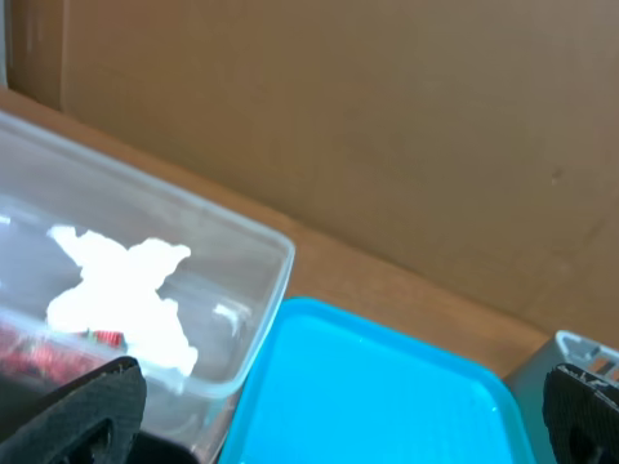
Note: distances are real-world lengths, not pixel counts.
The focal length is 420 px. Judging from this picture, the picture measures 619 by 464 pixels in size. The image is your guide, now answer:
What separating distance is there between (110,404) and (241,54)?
548mm

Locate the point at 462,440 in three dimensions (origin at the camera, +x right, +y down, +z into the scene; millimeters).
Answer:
(156, 213, 413)

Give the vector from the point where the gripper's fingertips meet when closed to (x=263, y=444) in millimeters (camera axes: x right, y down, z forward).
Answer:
(-44, 138, 247)

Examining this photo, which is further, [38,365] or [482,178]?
[482,178]

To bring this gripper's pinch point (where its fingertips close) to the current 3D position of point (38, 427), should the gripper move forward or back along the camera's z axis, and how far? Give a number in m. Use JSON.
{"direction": "back", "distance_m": 0.027}

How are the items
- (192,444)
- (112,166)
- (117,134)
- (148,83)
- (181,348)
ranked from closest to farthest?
(192,444)
(181,348)
(112,166)
(148,83)
(117,134)

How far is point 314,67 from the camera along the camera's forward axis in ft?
1.78

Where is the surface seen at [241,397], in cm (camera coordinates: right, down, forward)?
(-5.6, 13.8, 35.4)

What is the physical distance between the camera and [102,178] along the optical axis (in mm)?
402

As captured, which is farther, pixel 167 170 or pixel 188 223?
pixel 167 170

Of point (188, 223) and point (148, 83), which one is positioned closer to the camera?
point (188, 223)

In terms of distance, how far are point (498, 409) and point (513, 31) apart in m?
0.44

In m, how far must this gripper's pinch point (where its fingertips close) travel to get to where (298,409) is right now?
0.31

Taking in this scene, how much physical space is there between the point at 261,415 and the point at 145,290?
0.15 m

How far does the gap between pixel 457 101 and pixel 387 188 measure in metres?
0.15

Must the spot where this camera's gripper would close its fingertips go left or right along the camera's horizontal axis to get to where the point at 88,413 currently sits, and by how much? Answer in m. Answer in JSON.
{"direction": "left", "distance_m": 0.047}

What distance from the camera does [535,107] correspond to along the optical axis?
19.43 inches

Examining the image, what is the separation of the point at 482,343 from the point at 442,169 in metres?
0.25

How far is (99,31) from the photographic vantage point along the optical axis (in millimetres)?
605

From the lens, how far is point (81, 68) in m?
0.64

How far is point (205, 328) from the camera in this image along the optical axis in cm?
41.2

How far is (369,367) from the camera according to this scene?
448mm

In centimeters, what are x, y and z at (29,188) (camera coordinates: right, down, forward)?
(-26.6, -4.1, 42.2)

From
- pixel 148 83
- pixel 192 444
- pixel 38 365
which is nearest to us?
pixel 38 365

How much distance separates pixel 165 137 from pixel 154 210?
0.28 meters

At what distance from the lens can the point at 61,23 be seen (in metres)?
0.62

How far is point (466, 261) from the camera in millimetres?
620
